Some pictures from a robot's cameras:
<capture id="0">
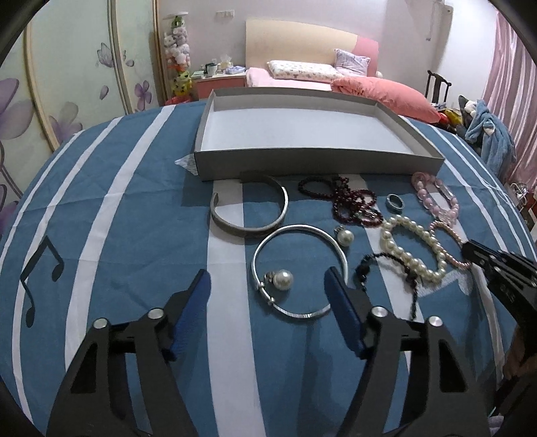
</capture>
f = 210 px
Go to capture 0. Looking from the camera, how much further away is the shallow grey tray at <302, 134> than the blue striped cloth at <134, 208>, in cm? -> about 9.2 cm
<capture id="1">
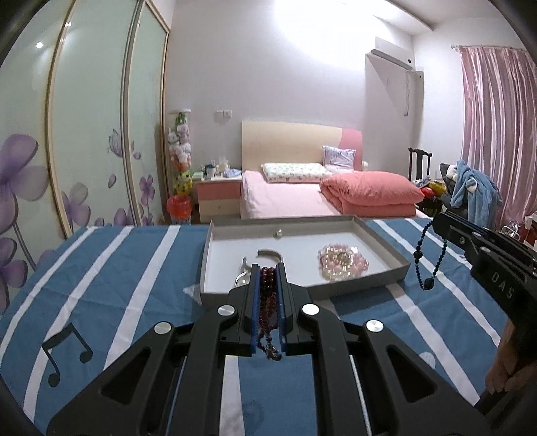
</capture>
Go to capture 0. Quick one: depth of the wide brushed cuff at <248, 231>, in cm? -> about 15.4 cm
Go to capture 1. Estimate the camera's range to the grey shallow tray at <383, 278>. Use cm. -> about 27.0 cm
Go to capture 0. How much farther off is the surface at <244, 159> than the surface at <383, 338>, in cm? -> about 12.2 cm
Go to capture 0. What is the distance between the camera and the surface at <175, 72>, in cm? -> about 148.0 cm
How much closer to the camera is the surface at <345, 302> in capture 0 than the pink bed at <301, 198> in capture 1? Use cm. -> 147.6 cm
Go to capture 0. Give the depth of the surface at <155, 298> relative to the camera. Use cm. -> about 12.0 cm
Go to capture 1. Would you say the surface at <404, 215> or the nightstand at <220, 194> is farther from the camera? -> the nightstand at <220, 194>
